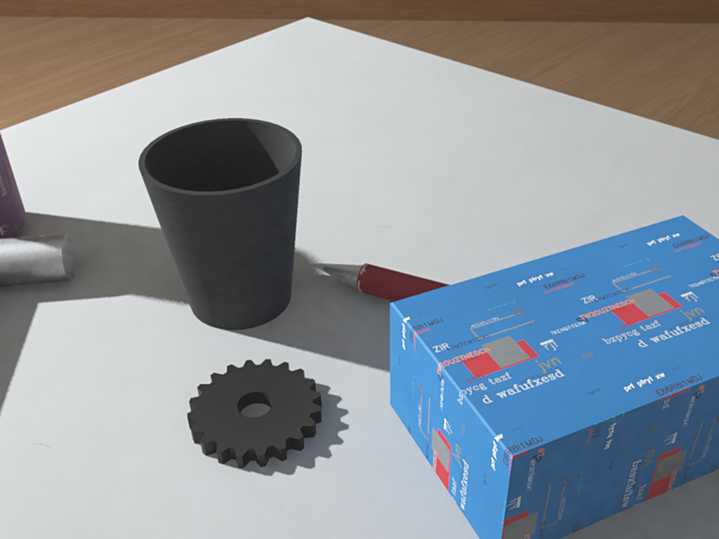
Looking at the cup at (228, 227) and point (291, 55), the one further back is point (291, 55).
Looking at the gear at (260, 432) and point (602, 392), the one further back is the gear at (260, 432).
Looking at point (321, 104) and point (104, 58), the one further back is point (104, 58).
